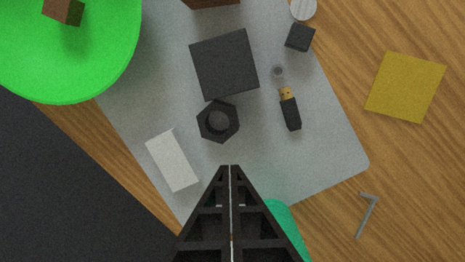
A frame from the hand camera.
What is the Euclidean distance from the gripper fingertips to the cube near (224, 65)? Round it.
12 centimetres
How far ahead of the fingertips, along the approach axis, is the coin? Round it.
17 centimetres
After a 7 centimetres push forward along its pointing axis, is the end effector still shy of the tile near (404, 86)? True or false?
true
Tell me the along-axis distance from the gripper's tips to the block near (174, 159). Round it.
12 centimetres
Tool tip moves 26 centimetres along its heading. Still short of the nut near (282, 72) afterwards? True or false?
false
